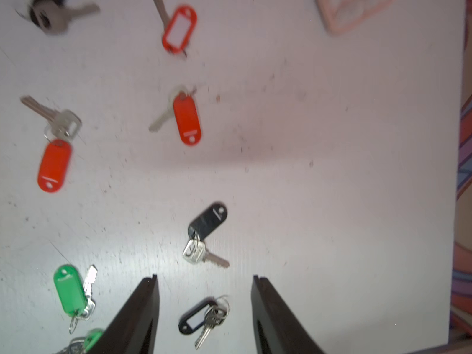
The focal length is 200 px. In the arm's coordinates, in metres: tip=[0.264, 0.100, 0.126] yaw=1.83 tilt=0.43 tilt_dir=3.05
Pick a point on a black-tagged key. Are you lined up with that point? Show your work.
Black-tagged key: at (207, 221)
Going straight down, the gripper lands at: (193, 218)
Gap right in the image ≈ 0.016 m
Gap up in the image ≈ -0.003 m
Image right, in the arm's axes = (cos(yaw), sin(yaw)) = (cos(1.83), sin(1.83)) = (-0.256, 0.967)
Image up, in the arm's axes = (-sin(yaw), cos(yaw)) = (-0.967, -0.256)
Move = gap right × image right + gap up × image up = 0.016 × (-0.256, 0.967) + (-0.003) × (-0.967, -0.256) = (-0.001, 0.016) m
Goal = tip + move = (0.264, 0.100) + (-0.001, 0.016) = (0.263, 0.116) m
Distance to move = √((-0.001)² + 0.016²) = 0.016 m
Lined up (within 0.02 m)? 0.016 < 0.02, so yes
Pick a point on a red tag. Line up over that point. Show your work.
Red tag: at (184, 20)
Going straight down, the gripper lands at: (193, 218)
Gap right in the image ≈ -0.009 m
Gap up in the image ≈ 0.190 m
Image right, in the arm's axes = (cos(yaw), sin(yaw)) = (cos(1.83), sin(1.83)) = (-0.256, 0.967)
Image up, in the arm's axes = (-sin(yaw), cos(yaw)) = (-0.967, -0.256)
Move = gap right × image right + gap up × image up = -0.009 × (-0.256, 0.967) + 0.190 × (-0.967, -0.256) = (-0.181, -0.057) m
Goal = tip + move = (0.264, 0.100) + (-0.181, -0.057) = (0.083, 0.043) m
Distance to move = √((-0.181)² + (-0.057)²) = 0.190 m
Lined up already (within 0.02 m)? 0.190 ≥ 0.02, so no
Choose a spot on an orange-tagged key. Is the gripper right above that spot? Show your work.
Orange-tagged key: at (58, 150)
Going straight down, the gripper lands at: (193, 218)
Gap right in the image ≈ -0.128 m
Gap up in the image ≈ 0.067 m
Image right, in the arm's axes = (cos(yaw), sin(yaw)) = (cos(1.83), sin(1.83)) = (-0.256, 0.967)
Image up, in the arm's axes = (-sin(yaw), cos(yaw)) = (-0.967, -0.256)
Move = gap right × image right + gap up × image up = -0.128 × (-0.256, 0.967) + 0.067 × (-0.967, -0.256) = (-0.032, -0.141) m
Goal = tip + move = (0.264, 0.100) + (-0.032, -0.141) = (0.232, -0.041) m
Distance to move = √((-0.032)² + (-0.141)²) = 0.145 m
Lined up (within 0.02 m)? 0.145 ≥ 0.02, so no
